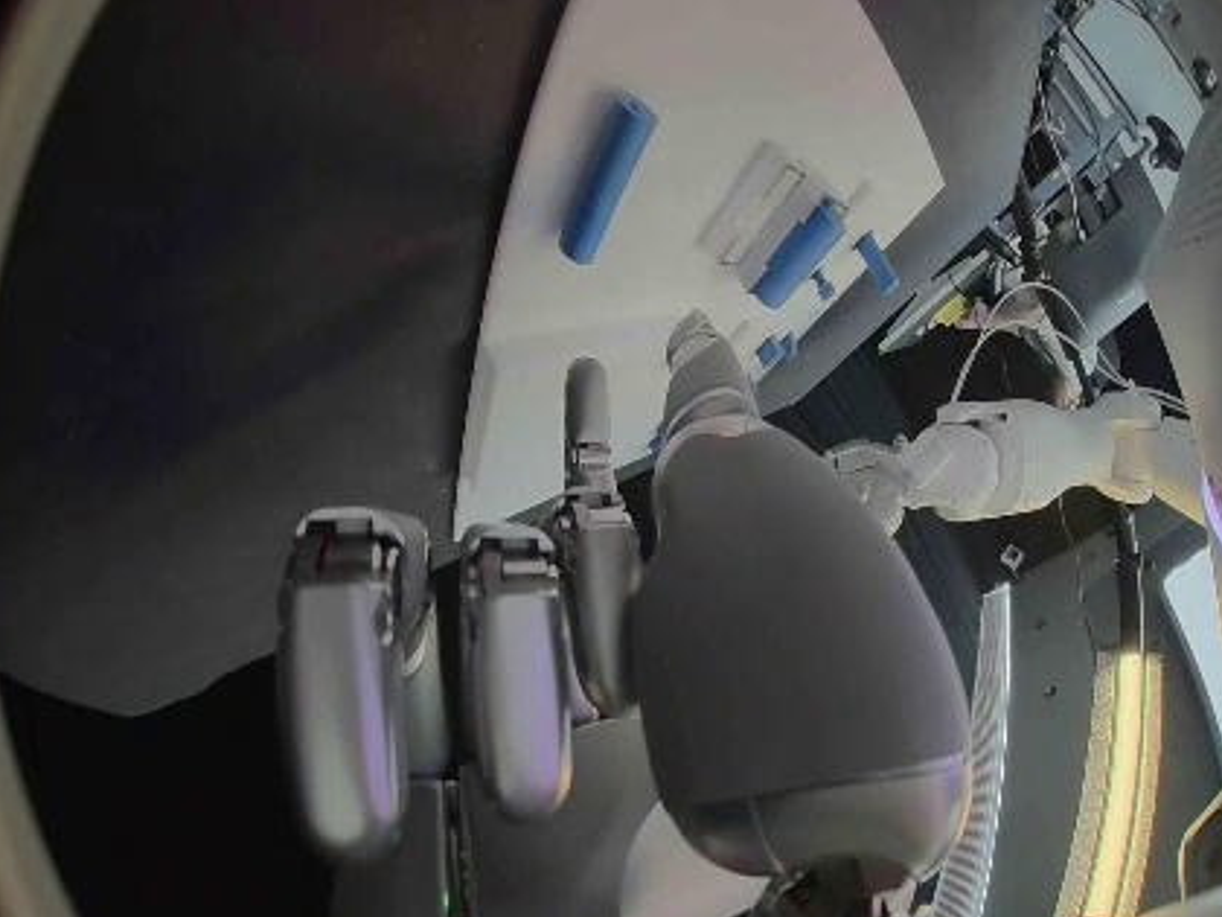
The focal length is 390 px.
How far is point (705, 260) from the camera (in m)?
0.200
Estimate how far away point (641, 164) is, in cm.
12.5
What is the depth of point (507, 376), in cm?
18.5
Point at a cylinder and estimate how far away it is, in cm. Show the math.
Pixel: (612, 176)
Opposite edges: (572, 261), (639, 100)
Size in the image = √((639 - 572)² + (261 - 100)²) = 174 px
True size ≈ 4.9 cm
Depth = focal length × true size / size in the image = 390 × 4.9 / 174 = 11.0 cm
